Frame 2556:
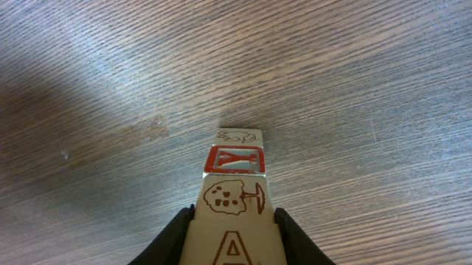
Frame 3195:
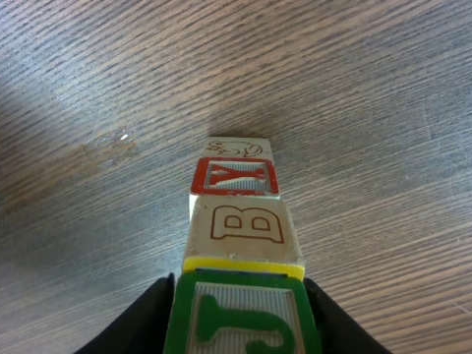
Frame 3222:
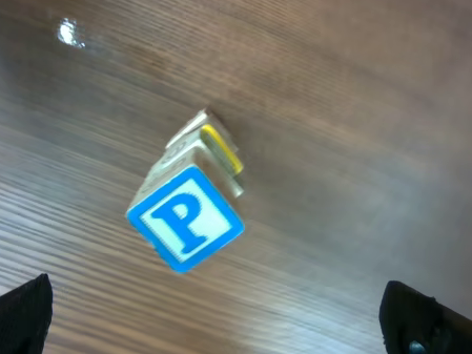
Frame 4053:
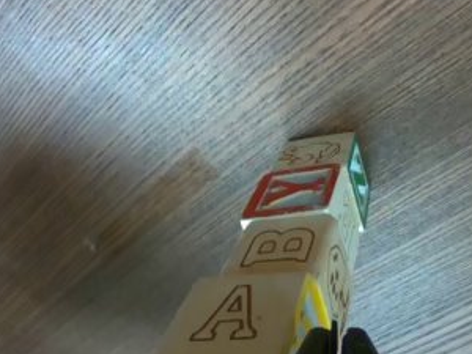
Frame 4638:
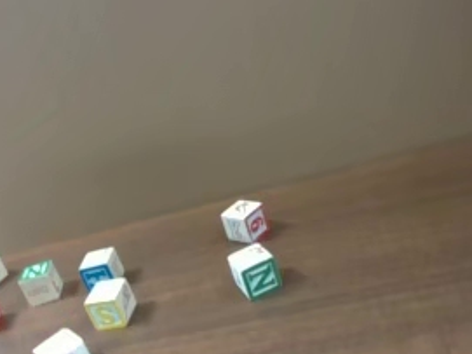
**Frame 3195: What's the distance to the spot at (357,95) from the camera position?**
14.8 centimetres

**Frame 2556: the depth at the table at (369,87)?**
15.1 centimetres

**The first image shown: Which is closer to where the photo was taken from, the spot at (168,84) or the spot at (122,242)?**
the spot at (168,84)

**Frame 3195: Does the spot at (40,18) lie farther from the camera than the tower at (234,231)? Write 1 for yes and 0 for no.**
1

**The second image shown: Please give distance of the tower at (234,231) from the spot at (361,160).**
10.4 centimetres

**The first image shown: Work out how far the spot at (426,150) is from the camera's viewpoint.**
16.4 centimetres

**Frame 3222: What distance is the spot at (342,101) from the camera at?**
25.6 centimetres

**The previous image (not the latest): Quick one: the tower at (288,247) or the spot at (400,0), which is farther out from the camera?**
the spot at (400,0)

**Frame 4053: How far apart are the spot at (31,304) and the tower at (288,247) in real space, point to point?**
22.4 centimetres

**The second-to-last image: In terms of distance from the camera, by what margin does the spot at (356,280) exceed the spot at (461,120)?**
5.5 centimetres

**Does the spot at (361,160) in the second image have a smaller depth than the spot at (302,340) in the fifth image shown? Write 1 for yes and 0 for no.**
1

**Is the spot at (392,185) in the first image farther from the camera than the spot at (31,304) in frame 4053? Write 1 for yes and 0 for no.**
0

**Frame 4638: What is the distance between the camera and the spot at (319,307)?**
41.7 centimetres

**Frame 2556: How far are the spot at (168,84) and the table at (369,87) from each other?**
13.0 centimetres

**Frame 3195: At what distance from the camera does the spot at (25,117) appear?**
15.4 centimetres

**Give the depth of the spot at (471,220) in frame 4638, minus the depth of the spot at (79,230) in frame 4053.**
18.9 centimetres

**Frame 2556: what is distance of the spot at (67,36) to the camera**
15.1 centimetres

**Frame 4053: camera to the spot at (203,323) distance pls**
12.2 centimetres

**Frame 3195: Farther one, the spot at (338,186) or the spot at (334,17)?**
the spot at (338,186)

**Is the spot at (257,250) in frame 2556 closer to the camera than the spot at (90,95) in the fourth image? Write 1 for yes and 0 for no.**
1

